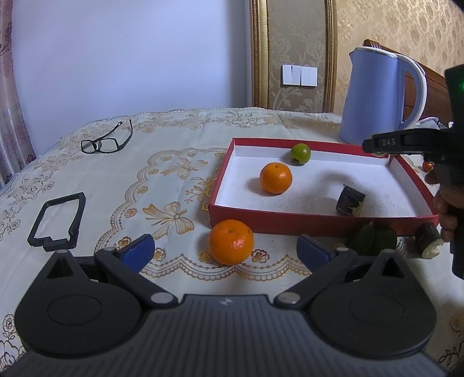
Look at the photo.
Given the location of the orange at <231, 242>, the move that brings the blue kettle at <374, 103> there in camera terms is 11.9 inches to the left, 8.5 inches down and 6.3 inches back.
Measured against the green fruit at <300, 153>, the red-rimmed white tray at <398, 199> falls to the right in the image.
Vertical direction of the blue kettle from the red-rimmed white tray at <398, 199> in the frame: up
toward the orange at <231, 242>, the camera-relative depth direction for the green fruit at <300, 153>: closer
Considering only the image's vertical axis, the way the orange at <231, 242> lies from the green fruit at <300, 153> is down.
